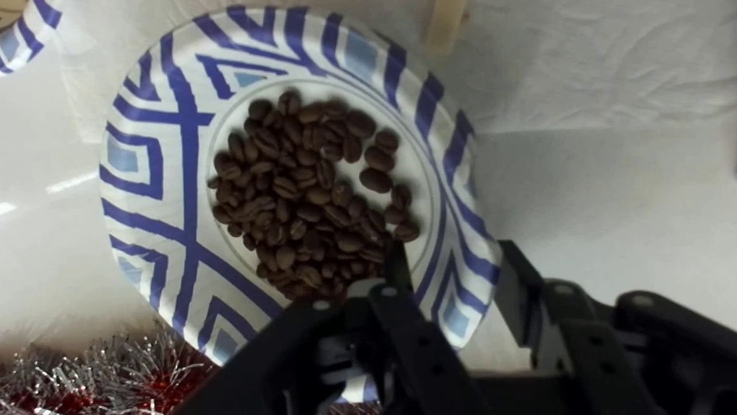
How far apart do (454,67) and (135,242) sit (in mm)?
143

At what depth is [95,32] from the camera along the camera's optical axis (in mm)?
195

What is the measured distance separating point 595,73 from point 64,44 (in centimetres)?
21.2

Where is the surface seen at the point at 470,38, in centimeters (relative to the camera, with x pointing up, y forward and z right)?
(5.6, 15.4, 3.4)

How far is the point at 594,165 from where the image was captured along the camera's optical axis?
0.522ft

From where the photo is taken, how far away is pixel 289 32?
136mm

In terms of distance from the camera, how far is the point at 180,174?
0.195 meters

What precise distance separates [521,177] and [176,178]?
0.139m

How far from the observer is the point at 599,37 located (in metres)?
0.144

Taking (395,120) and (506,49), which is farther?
(395,120)

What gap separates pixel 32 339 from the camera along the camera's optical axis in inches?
11.64

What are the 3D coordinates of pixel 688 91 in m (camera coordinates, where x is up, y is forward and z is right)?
(0.035, 0.143, 0.098)

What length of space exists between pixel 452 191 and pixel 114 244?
0.138 meters

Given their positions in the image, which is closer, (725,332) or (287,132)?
(725,332)

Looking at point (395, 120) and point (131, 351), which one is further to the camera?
point (131, 351)

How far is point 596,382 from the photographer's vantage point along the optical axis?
0.084m

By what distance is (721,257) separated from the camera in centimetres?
15.9

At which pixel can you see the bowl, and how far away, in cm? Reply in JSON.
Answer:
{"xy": [163, 176], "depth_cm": 18.8}
